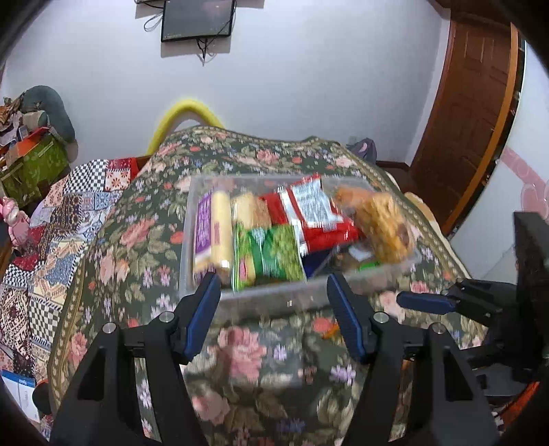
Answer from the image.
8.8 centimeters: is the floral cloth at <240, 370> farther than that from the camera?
Yes
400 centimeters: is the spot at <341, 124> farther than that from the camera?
No
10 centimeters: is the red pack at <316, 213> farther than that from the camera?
Yes
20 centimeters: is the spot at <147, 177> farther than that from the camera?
Yes
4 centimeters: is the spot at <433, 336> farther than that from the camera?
Yes
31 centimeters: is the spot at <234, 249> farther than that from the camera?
No
